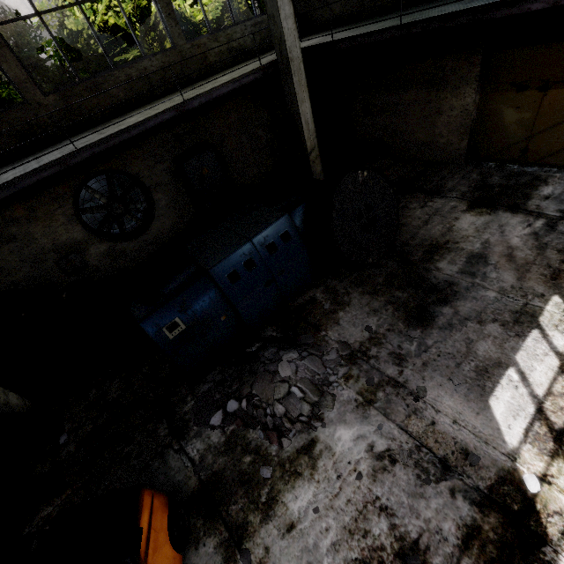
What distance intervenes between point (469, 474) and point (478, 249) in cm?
460

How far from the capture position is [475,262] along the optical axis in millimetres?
6090

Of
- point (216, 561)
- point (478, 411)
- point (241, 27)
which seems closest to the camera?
point (216, 561)

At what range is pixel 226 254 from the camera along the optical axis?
5535mm

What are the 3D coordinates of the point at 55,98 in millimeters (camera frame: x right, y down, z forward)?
(-5523, -4490, 6891)

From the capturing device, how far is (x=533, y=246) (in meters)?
5.97

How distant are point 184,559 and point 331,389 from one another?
3.11 metres

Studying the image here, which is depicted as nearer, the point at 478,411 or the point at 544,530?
the point at 544,530

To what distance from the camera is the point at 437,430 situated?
4121 mm

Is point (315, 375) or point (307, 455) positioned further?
point (315, 375)

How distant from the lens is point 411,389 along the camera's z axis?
4.61 m

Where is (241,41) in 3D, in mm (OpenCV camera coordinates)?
(-1295, -7757, 9109)

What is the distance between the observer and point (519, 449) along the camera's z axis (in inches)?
147

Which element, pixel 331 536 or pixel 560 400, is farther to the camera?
pixel 560 400

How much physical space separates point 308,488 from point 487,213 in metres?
7.31

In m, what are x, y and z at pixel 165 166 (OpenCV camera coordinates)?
(-3.75, -3.72, 9.05)

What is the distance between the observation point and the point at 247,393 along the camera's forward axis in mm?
5043

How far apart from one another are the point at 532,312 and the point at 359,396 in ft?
11.2

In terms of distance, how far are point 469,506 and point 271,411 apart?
9.39ft

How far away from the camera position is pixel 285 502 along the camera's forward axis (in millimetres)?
4000

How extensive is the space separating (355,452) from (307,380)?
1.30 meters

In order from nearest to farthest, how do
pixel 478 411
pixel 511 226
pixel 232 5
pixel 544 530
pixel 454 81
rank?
pixel 544 530 < pixel 478 411 < pixel 511 226 < pixel 454 81 < pixel 232 5

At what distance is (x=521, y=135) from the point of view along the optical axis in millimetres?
7715
